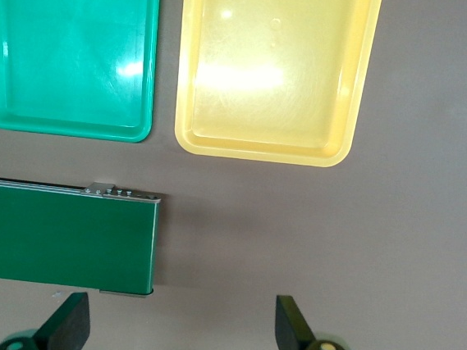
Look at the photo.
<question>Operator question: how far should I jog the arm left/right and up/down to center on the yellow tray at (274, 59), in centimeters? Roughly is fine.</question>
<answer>Right: 11 cm; up: 21 cm</answer>
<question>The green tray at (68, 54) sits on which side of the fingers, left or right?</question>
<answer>Left</answer>
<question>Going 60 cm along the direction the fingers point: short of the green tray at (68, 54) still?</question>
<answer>Nope</answer>
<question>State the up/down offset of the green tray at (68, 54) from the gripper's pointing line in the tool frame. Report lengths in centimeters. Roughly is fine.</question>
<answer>Up: 22 cm</answer>
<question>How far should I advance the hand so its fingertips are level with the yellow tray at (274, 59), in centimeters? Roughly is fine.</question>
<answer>About 33 cm</answer>
